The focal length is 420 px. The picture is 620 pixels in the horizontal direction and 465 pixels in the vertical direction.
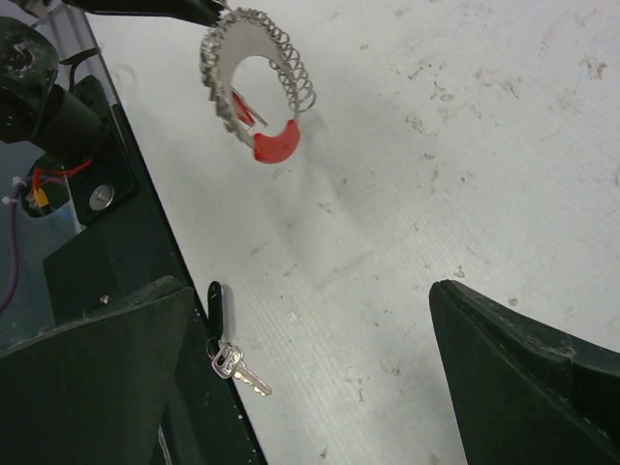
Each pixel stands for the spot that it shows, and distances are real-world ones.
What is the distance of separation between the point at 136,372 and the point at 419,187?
0.26m

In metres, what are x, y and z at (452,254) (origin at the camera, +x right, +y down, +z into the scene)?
(0.099, 0.015, 0.290)

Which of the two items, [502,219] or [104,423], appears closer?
[104,423]

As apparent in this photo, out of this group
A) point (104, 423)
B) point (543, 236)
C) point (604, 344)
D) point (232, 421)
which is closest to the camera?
point (104, 423)

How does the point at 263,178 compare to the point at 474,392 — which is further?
the point at 263,178

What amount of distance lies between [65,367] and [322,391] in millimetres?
234

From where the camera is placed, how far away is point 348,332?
295 mm

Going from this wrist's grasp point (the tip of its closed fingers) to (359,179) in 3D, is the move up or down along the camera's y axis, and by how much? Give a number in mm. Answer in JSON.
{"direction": "up", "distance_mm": 60}

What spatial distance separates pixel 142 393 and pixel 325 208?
244 millimetres

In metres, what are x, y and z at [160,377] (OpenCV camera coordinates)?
(-0.042, 0.041, 0.119)

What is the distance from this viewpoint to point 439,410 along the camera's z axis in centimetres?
25.8

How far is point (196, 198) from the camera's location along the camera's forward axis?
389 mm

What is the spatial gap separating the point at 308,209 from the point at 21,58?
26.9 cm

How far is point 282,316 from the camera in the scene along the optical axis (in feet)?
1.04

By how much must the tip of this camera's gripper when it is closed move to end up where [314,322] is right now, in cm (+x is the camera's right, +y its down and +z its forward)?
(0.4, 4.7, 15.7)

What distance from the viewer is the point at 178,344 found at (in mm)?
135

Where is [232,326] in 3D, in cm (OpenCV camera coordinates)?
(-6.0, 7.3, 32.8)

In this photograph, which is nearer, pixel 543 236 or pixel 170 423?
pixel 543 236

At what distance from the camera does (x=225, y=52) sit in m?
0.23

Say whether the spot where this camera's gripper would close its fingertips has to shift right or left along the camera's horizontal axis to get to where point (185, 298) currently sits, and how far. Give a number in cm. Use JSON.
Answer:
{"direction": "left", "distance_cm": 4.2}

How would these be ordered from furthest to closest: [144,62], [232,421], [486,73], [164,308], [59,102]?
[144,62] → [59,102] → [486,73] → [232,421] → [164,308]

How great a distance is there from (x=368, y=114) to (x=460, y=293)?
26.9cm

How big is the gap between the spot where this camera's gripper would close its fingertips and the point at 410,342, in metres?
0.16

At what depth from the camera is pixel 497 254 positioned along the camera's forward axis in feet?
0.92

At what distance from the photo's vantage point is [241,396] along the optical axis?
0.999ft

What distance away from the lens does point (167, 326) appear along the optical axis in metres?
0.12

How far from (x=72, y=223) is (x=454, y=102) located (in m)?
0.39
